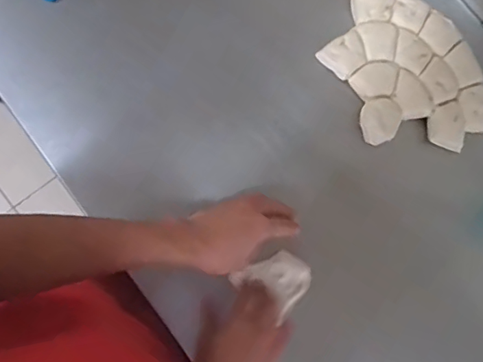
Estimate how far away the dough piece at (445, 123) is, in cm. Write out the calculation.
Opposite edges: (455, 100), (455, 153)
Actual size ≈ 7.2 cm
Apparent size = 153 - 100 = 53 px
Focal length ≈ 490 px
Depth = focal length × actual size / apparent size = 490 × 7.2 / 53 = 66.6 cm
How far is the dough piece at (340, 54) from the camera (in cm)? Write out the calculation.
Opposite edges: (320, 63), (357, 32)
Actual size ≈ 6.6 cm
Apparent size = √((357 - 320)² + (63 - 32)²) = 48 px
Depth = focal length × actual size / apparent size = 490 × 6.6 / 48 = 67.4 cm
